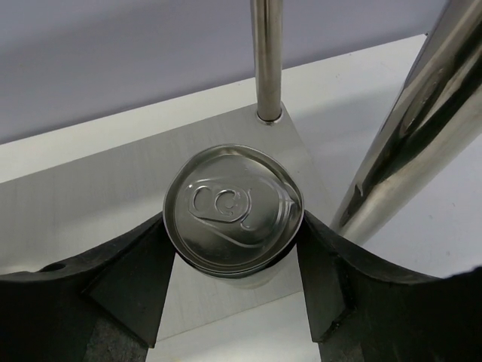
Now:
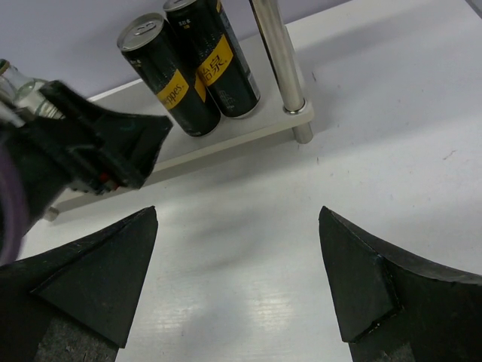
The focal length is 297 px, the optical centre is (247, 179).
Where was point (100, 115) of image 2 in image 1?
moved
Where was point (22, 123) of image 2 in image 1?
out of view
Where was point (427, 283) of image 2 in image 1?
on the gripper
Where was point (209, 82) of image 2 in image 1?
hidden
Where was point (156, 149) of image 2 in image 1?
moved
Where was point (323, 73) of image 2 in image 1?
[324, 163]
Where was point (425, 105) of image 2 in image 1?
[461, 229]
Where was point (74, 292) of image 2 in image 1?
on the gripper
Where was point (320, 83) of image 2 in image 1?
[324, 179]
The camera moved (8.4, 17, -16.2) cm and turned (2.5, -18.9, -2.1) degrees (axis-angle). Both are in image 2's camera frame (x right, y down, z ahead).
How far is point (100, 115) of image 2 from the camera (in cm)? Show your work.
Same point in image 1: it moved, so can't triangulate
Depth by eye ≈ 22.9 cm
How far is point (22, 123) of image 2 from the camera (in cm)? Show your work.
Same point in image 1: out of view, so can't triangulate
Depth by eye ≈ 20.7 cm
